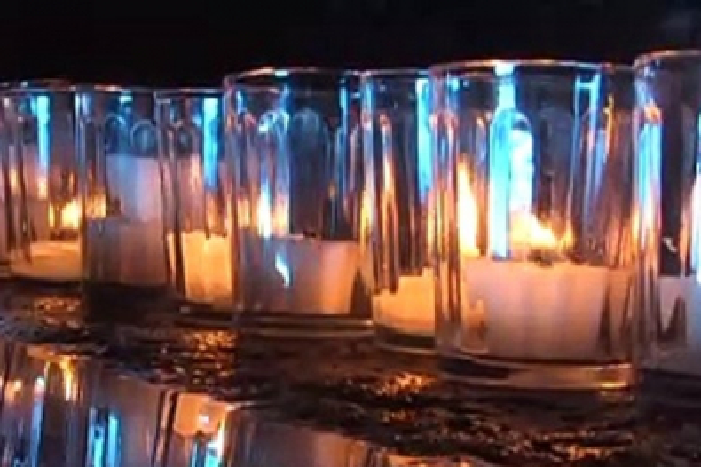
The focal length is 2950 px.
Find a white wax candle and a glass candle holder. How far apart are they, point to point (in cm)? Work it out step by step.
White wax candle: pixel (542, 308), depth ≈ 83.7 cm
Glass candle holder: pixel (700, 215), depth ≈ 82.0 cm
Offset across the image ≈ 4.9 cm
Depth offset = 83.7 − 82.0 = 1.7 cm
Distance = √(offset across the image² + depth offset²) = √(4.9² + 1.7²) = 5.2 cm
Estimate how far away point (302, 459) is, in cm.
79.7
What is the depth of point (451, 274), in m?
0.865
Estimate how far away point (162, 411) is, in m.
0.871
